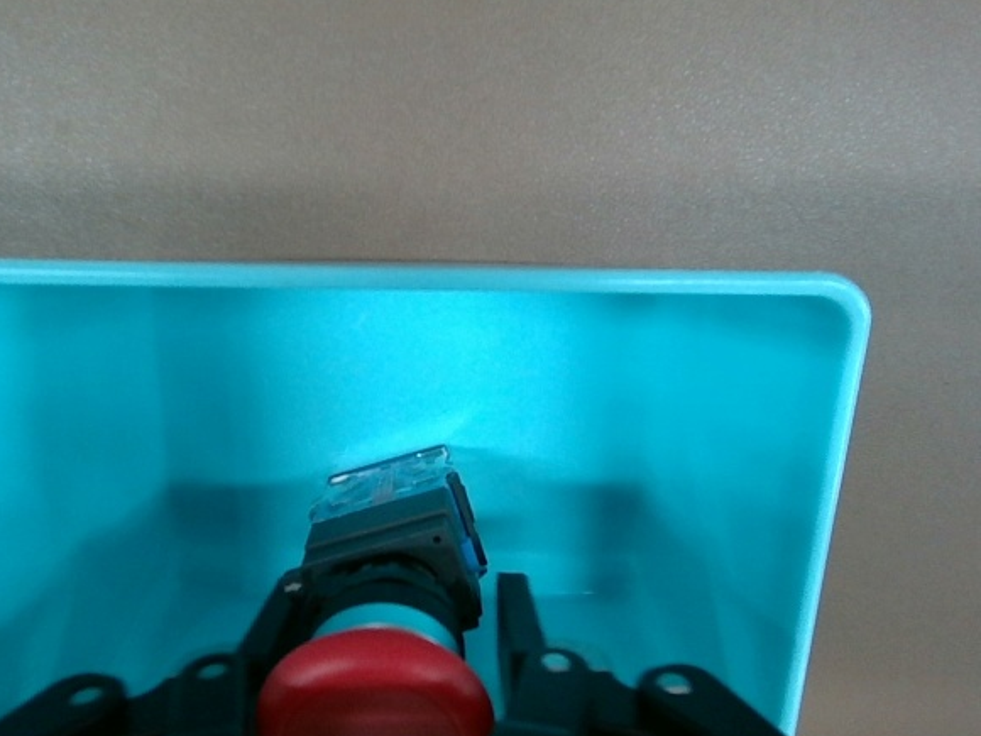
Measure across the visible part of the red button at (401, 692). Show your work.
Physical span ≈ 3.8 cm
Edges: (261, 692), (486, 692)
Span in the image = 486 - 261 = 225 px
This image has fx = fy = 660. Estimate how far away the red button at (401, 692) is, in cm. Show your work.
Distance from the camera = focal length * physical span / span in the image = 660 * 3.8 / 225 = 11.1 cm
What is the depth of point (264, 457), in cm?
18.1
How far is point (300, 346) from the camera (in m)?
0.173
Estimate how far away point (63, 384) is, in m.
0.132
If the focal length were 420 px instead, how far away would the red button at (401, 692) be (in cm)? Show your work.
Distance from the camera = focal length * physical span / span in the image = 420 * 3.8 / 225 = 7.1 cm
